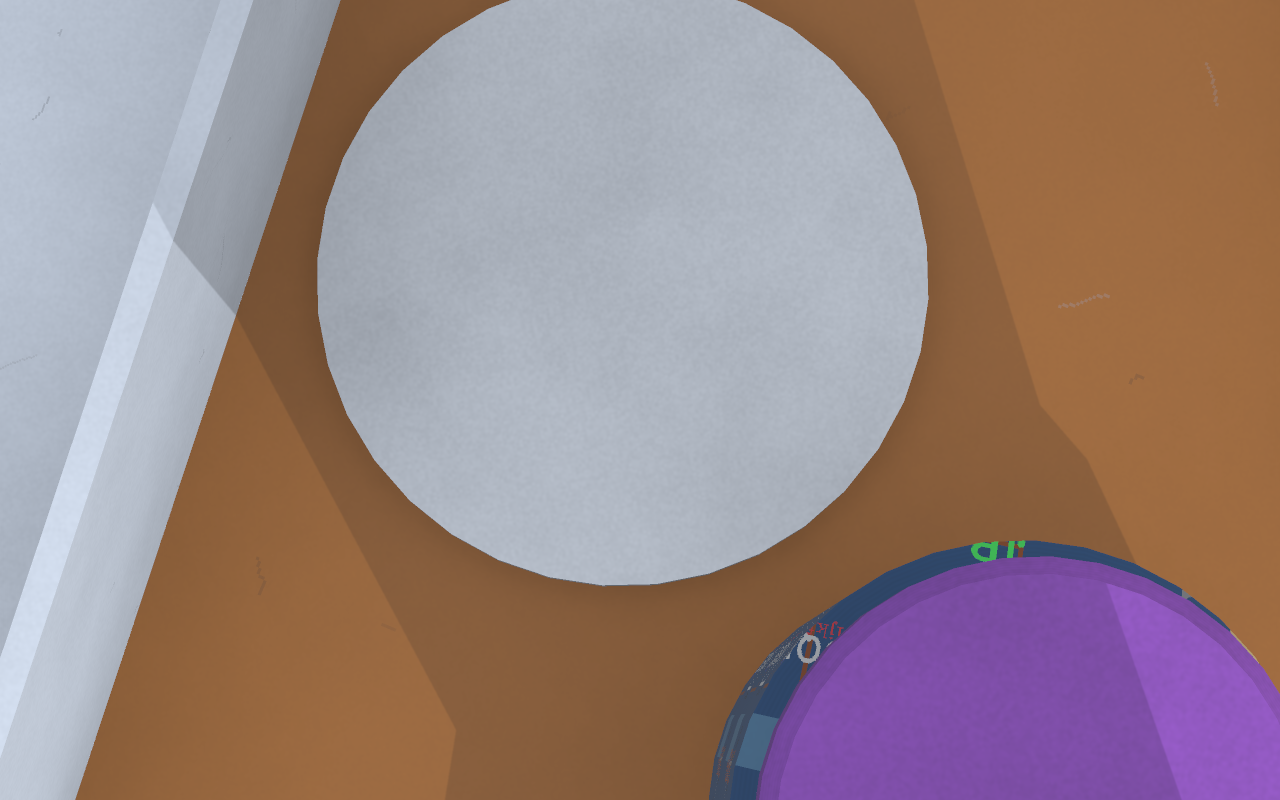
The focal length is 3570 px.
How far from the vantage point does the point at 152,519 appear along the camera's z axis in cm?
52.4

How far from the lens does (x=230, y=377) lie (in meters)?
0.541

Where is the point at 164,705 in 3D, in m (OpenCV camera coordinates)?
(-0.071, 0.046, 0.537)

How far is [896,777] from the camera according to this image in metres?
0.386

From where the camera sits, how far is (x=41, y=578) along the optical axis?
46.4cm

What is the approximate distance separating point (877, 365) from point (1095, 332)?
34mm

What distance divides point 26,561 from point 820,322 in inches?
4.90

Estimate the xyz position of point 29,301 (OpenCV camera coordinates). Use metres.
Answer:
(-0.092, -0.015, 0.539)

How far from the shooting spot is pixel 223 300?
0.526 meters

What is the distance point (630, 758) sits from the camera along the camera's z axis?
0.536 m

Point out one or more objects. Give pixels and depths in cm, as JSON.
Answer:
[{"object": "coaster", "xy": [622, 285], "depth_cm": 53.8}]

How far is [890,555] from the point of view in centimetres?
53.9

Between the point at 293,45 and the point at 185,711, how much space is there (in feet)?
0.334

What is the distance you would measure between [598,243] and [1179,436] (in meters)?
0.092

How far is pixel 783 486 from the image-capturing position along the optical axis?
0.536m
